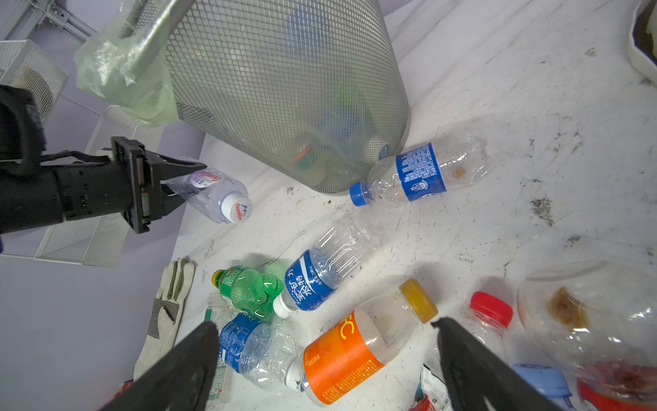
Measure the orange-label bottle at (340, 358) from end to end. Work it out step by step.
Real size ≈ 7.4 cm
Opposite edges: (308, 381), (365, 341)
Size in the image = √((365 − 308)² + (381 − 341)²) = 70 px
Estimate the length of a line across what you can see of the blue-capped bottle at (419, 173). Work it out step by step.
Real size ≈ 5.2 cm
Opposite edges: (412, 150), (426, 196)
Size in the image = √((426 − 412)² + (196 − 150)²) = 48 px
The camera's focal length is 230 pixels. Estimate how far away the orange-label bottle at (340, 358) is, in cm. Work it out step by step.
Distance from the camera = focal length × real size ÷ size in the image = 230 × 7.4 ÷ 70 = 24.3 cm
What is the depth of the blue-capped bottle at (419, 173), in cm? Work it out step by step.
Distance from the camera = focal length × real size ÷ size in the image = 230 × 5.2 ÷ 48 = 24.9 cm
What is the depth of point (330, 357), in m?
0.24
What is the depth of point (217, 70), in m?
0.15
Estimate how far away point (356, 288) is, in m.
0.31
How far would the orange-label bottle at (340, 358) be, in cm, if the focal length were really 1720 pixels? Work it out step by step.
Distance from the camera = focal length × real size ÷ size in the image = 1720 × 7.4 ÷ 70 = 181.8 cm
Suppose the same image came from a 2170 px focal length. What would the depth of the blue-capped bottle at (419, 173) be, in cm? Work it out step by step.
Distance from the camera = focal length × real size ÷ size in the image = 2170 × 5.2 ÷ 48 = 235.1 cm
